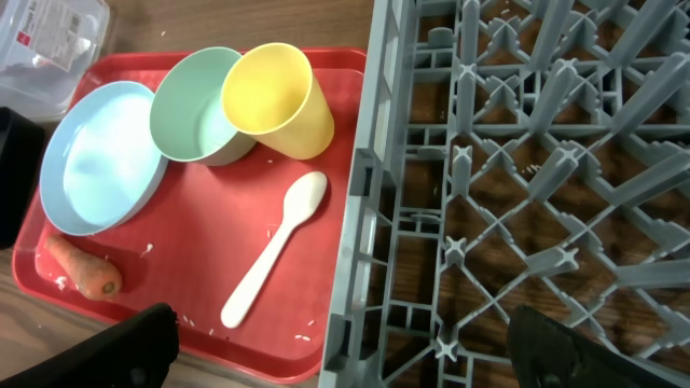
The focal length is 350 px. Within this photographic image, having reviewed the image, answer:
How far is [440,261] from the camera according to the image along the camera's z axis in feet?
0.849

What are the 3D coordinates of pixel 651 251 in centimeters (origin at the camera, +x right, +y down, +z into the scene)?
(20.8, 3.9, 23.2)

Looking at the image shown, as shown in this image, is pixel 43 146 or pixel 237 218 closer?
pixel 237 218

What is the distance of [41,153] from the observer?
461 mm

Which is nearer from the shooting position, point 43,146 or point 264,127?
point 264,127

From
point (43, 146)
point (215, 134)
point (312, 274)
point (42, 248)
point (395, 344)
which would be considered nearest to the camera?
point (395, 344)

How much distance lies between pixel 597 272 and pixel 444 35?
0.211 metres

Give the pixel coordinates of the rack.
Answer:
(518, 162)

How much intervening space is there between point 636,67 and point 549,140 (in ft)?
0.264

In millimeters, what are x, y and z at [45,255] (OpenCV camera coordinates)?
(-349, 74, 408)

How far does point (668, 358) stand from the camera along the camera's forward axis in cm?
21.4

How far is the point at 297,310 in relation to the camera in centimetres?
29.5

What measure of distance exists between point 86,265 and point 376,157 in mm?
320

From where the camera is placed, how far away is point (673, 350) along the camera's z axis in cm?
21.4

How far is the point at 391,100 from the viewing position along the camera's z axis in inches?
9.64

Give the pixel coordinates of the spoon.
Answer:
[274,248]

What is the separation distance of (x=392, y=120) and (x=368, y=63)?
1.79 inches

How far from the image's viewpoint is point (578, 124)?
10.19 inches

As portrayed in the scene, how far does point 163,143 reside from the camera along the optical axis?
13.18 inches
